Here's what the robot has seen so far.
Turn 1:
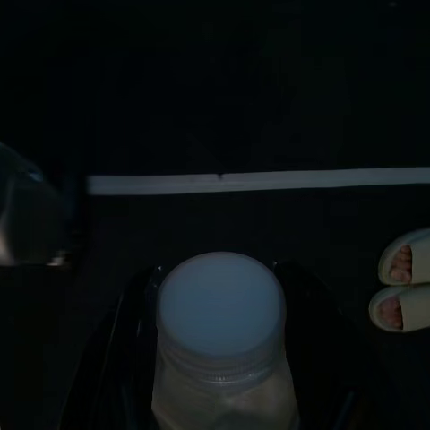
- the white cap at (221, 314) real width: 2.9 centimeters
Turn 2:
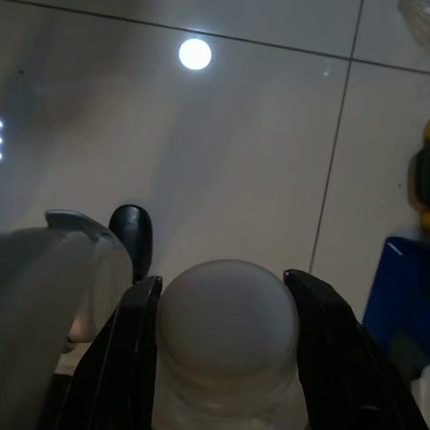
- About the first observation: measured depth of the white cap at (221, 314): 8.1 centimeters
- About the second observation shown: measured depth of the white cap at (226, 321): 8.9 centimeters
